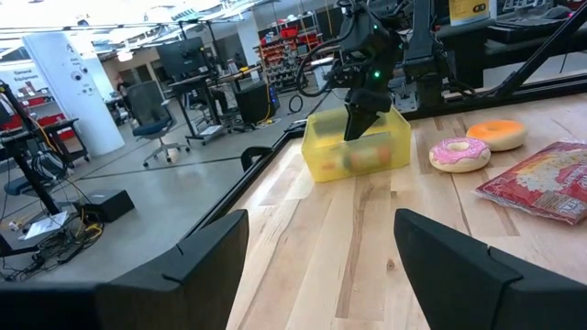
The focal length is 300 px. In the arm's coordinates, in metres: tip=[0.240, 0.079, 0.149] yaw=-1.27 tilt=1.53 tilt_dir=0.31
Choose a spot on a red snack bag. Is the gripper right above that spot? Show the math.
Red snack bag: at (541, 187)
Going straight down, the gripper lands: below the image
Gap right in the image ~ 0.231 m
Gap up in the image ~ 0.204 m
Image right, in the arm's axes = (cos(yaw), sin(yaw)) = (cos(-1.27), sin(-1.27)) = (0.296, -0.955)
Image up, in the arm's axes = (-sin(yaw), cos(yaw)) = (0.955, 0.296)
Move = gap right * image right + gap up * image up = 0.231 * (0.296, -0.955) + 0.204 * (0.955, 0.296) = (0.263, -0.160) m
Target = tip + move = (0.240, 0.079) + (0.263, -0.160) = (0.503, -0.081) m
Length of the move = sqrt(0.263**2 + (-0.160)**2) = 0.308 m
Lined up (within 0.02 m)? 0.308 >= 0.02, so no
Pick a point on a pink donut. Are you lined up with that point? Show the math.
Pink donut: at (461, 154)
Going straight down, the gripper lands: below the image
Gap right in the image ~ 0.198 m
Gap up in the image ~ 0.314 m
Image right, in the arm's axes = (cos(yaw), sin(yaw)) = (cos(-1.27), sin(-1.27)) = (0.296, -0.955)
Image up, in the arm's axes = (-sin(yaw), cos(yaw)) = (0.955, 0.296)
Move = gap right * image right + gap up * image up = 0.198 * (0.296, -0.955) + 0.314 * (0.955, 0.296) = (0.358, -0.096) m
Target = tip + move = (0.240, 0.079) + (0.358, -0.096) = (0.598, -0.017) m
Length of the move = sqrt(0.358**2 + (-0.096)**2) = 0.371 m
Lined up (within 0.02 m)? 0.371 >= 0.02, so no
